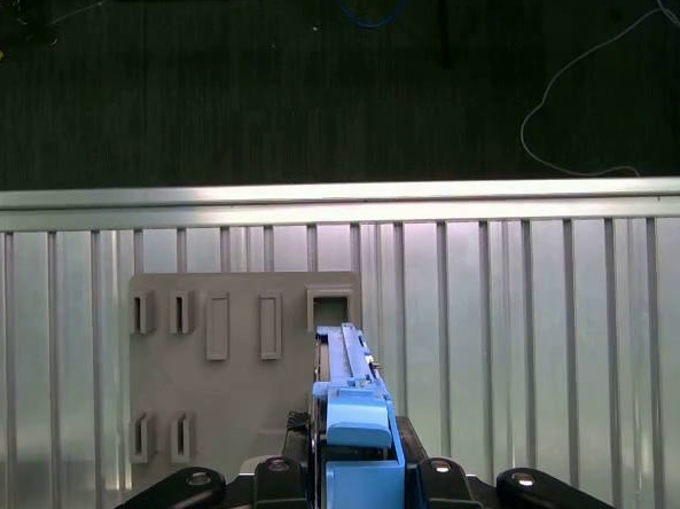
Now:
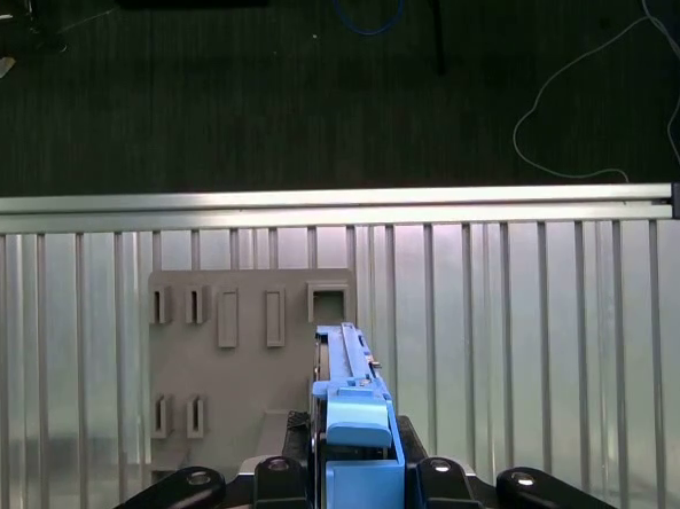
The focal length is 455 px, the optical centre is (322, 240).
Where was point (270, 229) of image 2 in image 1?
[264, 228]
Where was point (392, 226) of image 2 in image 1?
[401, 224]
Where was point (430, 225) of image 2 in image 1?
[444, 222]
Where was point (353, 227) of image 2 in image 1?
[358, 225]
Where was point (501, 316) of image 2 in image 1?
[523, 325]
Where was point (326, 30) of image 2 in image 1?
[326, 22]
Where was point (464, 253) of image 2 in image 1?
[482, 254]
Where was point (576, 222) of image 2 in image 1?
[606, 220]
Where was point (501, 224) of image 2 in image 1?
[523, 221]
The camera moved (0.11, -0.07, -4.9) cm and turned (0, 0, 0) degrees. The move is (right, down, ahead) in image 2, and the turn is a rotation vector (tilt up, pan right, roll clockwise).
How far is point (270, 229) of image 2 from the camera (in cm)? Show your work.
In image 1: (264, 228)
Lens distortion: small
Corrected for the turn = (264, 228) rotated by (0, 0, 0) degrees = (264, 228)
Shift in x = 264 − 270 = -6 px, too small to triangulate
Estimated depth ≈ 46.7 cm
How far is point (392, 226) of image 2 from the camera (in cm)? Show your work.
In image 1: (401, 224)
Lens distortion: small
Corrected for the turn = (401, 224) rotated by (0, 0, 0) degrees = (401, 224)
Shift in x = 401 − 392 = 9 px, too small to triangulate
Estimated depth ≈ 47.1 cm
